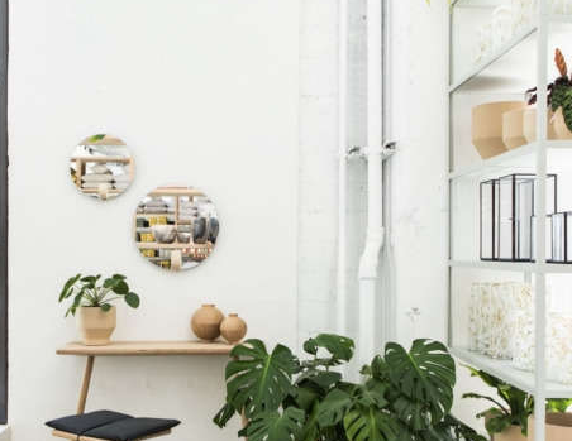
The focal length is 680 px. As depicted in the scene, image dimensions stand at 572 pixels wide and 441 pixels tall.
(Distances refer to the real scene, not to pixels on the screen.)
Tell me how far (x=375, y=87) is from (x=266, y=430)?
5.07 ft

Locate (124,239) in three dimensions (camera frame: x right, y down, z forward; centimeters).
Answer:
(-77, 9, 316)

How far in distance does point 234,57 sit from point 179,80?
286 millimetres

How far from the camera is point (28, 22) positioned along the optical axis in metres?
3.18

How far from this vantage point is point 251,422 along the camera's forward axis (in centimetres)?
233

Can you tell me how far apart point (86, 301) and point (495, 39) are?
77.5 inches

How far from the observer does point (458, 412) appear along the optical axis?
2802mm

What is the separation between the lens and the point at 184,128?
3.21 metres

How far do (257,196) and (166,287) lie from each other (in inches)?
24.1

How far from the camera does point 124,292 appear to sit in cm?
286

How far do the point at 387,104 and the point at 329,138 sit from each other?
350mm

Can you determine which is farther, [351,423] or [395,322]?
[395,322]

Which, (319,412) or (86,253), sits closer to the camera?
(319,412)

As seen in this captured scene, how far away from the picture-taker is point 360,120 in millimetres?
3194

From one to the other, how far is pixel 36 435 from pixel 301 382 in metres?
1.41

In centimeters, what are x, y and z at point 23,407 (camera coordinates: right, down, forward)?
(-125, 89, 309)

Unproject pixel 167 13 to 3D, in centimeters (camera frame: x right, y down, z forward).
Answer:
(-57, -99, 323)

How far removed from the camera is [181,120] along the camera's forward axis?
321cm

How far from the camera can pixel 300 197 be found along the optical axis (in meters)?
3.24

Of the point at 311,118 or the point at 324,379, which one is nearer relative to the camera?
the point at 324,379

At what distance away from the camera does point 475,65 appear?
8.44ft
